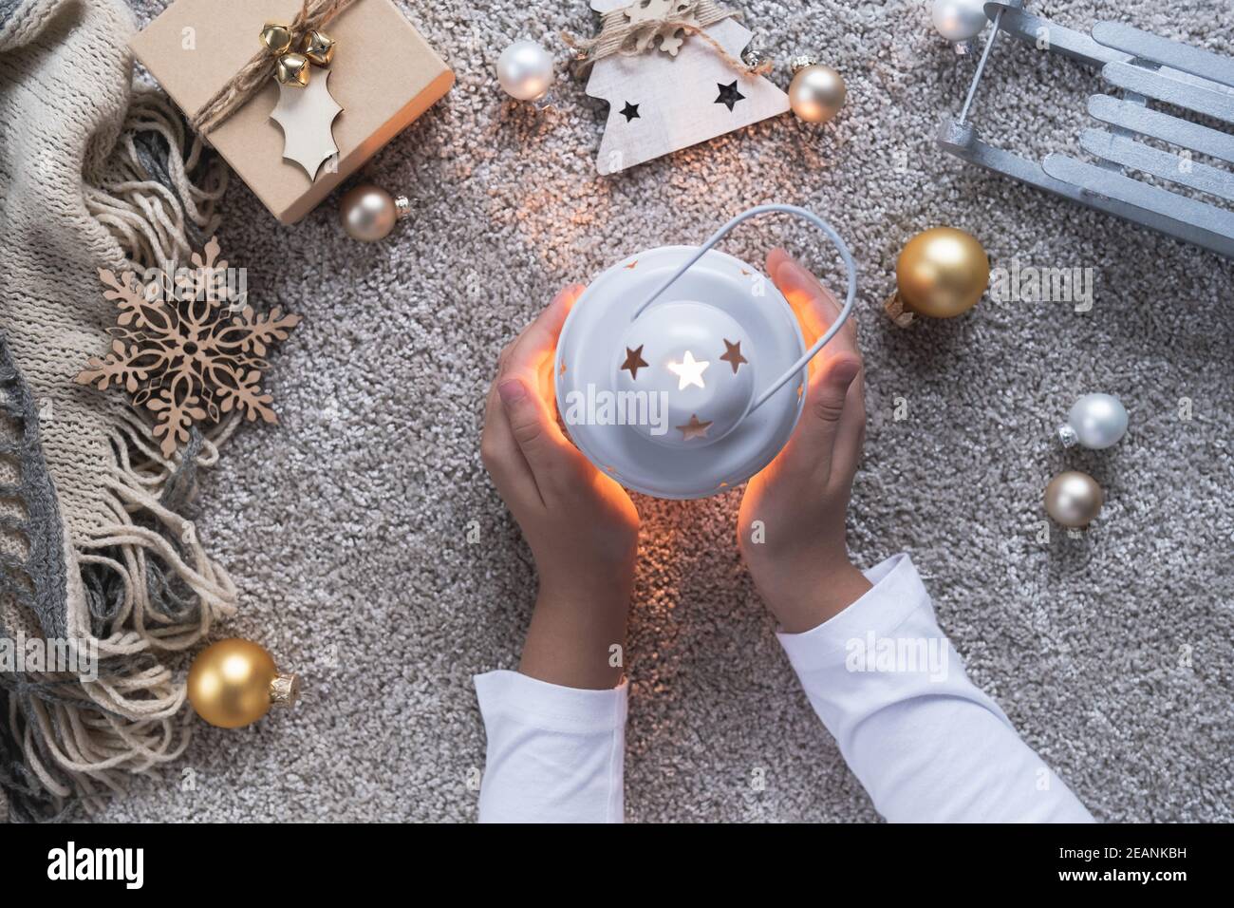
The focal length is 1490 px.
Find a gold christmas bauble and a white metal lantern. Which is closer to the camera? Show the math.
Gold christmas bauble: at (237, 683), depth ~ 66.3 cm
White metal lantern: at (686, 366), depth ~ 56.1 cm
Comparison: 56.1 < 66.3
Answer: white metal lantern
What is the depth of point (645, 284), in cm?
61.0
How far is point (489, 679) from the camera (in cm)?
68.0
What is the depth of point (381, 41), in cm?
65.5
